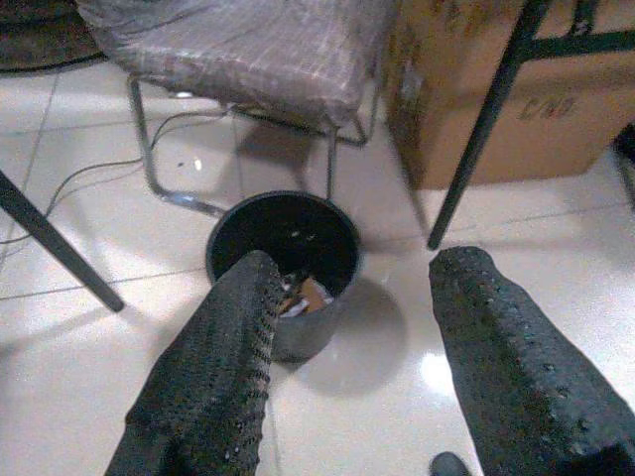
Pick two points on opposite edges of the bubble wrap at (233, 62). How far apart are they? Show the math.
Actual size ≈ 42.3 cm
Edges: (116, 62), (372, 62)
Size in pixels = 372 - 116 = 256 px
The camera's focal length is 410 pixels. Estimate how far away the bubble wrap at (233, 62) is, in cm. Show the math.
Distance = focal length * actual size / size in pixels = 410 * 42.3 / 256 = 67.7 cm
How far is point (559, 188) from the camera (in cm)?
104.8
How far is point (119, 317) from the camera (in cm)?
82.2
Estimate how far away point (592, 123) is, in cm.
90.7
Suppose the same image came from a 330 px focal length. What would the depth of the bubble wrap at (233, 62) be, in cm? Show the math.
Distance = focal length * actual size / size in pixels = 330 * 42.3 / 256 = 54.5 cm
